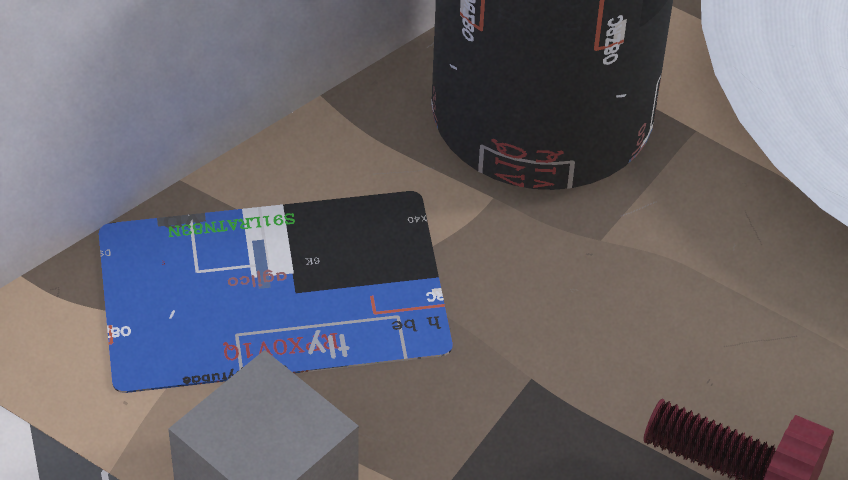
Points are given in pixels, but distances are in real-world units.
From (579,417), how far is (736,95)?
0.341ft

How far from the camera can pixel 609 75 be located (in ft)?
1.883

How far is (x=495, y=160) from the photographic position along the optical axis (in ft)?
1.970

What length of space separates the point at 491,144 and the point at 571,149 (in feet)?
0.069

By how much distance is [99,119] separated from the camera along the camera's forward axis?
571 millimetres

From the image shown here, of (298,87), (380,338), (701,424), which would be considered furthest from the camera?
(298,87)

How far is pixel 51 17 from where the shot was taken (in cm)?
53.4

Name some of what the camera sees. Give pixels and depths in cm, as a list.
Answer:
- card (271, 290): 58.9 cm

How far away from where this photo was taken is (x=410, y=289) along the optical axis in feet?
1.935

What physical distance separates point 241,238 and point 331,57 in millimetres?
60

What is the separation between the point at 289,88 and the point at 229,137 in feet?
0.070

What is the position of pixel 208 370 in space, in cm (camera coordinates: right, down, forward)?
(-5.4, 3.3, 57.3)

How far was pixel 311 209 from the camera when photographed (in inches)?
23.84

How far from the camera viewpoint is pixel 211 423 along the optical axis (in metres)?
0.527

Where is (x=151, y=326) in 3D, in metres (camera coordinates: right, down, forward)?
(-0.069, 0.022, 0.580)

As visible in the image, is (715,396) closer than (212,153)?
Yes

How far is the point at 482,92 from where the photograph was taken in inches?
22.98

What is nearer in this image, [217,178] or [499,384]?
[499,384]
